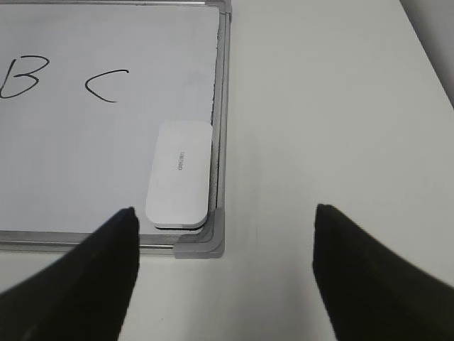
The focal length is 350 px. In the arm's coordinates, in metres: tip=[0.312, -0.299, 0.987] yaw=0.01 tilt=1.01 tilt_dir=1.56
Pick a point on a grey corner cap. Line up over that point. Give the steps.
Grey corner cap: pixel (206, 244)
Going straight down, the gripper lands at: (216, 324)
Gap right in the image ≈ -0.009 m
Gap up in the image ≈ 0.067 m
Image right, in the arm's axes = (cos(yaw), sin(yaw)) = (cos(0.01), sin(0.01)) = (1.000, 0.010)
Image up, in the arm's axes = (-sin(yaw), cos(yaw)) = (-0.010, 1.000)
Move = gap right × image right + gap up × image up = -0.009 × (1.000, 0.010) + 0.067 × (-0.010, 1.000) = (-0.010, 0.067) m
Goal = tip + move = (0.312, -0.299) + (-0.010, 0.067) = (0.302, -0.232) m
Length of the move = √((-0.010)² + 0.067²) = 0.068 m
Lined up before moving (within 0.02 m)? 0.068 ≥ 0.02, so no
